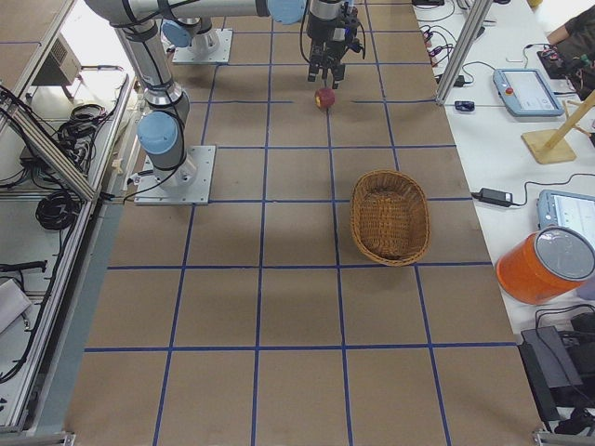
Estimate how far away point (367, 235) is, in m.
1.094
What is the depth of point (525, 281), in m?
0.988
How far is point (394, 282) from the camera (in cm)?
103.6
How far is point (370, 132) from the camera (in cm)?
134.3
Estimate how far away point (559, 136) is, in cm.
133.8
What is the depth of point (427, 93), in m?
1.439
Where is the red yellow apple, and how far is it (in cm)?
(323, 97), 134.3 cm
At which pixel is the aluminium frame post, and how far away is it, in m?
(477, 19), 1.101 m
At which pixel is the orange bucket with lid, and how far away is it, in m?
(551, 264), 0.919 m
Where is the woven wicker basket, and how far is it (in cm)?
(390, 217), 112.6 cm
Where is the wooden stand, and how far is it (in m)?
(551, 146), 1.366 m
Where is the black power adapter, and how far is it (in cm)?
(484, 194), 126.3 cm
